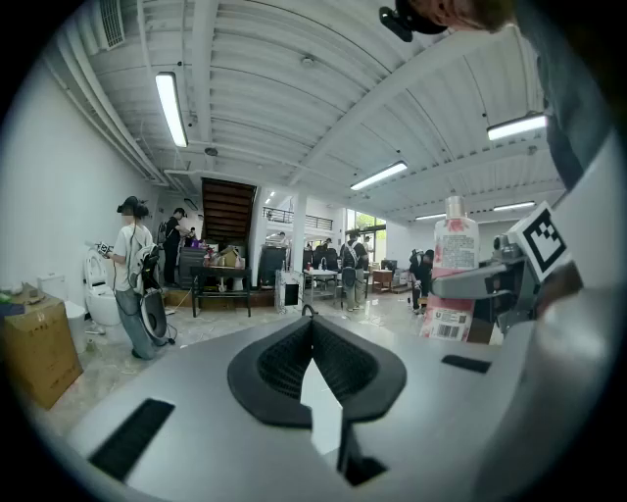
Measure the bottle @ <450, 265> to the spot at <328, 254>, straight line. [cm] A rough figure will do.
approx 413 cm
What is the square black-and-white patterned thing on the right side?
It is a printed fiducial marker, similar to a simple QR code.
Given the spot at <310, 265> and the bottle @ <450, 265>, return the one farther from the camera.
That would be the spot at <310, 265>.
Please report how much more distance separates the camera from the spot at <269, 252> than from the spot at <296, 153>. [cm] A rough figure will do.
91 cm, approximately.
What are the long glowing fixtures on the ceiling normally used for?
Lighting the room
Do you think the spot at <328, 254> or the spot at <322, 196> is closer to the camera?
Pretty sure it's the spot at <322, 196>.
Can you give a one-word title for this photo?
Workshop
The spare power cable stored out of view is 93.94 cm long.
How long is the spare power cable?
93.94 cm
